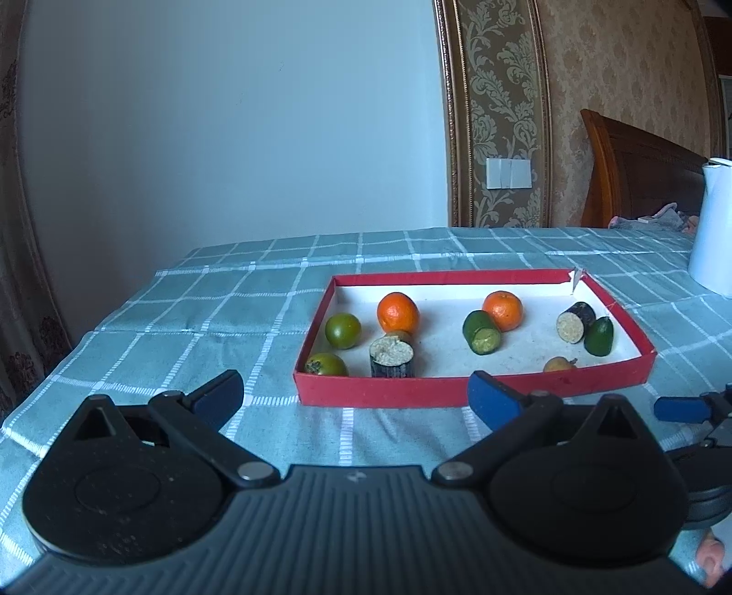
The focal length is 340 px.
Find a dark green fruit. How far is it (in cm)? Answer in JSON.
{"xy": [341, 327], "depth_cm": 30.8}
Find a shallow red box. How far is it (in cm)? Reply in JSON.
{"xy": [443, 296], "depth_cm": 39.1}
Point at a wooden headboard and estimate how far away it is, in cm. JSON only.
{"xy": [629, 158], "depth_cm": 94.4}
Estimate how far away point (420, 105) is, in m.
0.82
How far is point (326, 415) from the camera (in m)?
0.24
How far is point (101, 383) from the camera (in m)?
0.28
